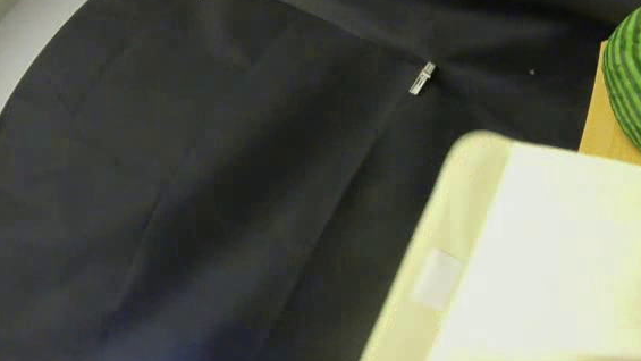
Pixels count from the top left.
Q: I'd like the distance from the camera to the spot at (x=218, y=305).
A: Approx. 795 millimetres.
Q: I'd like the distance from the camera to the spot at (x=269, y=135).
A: Approx. 885 millimetres.
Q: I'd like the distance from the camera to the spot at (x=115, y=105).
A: Approx. 864 millimetres.
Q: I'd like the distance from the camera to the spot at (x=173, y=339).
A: Approx. 764 millimetres.
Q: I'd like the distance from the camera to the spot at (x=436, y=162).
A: Approx. 908 millimetres.
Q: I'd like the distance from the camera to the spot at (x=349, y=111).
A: Approx. 914 millimetres.
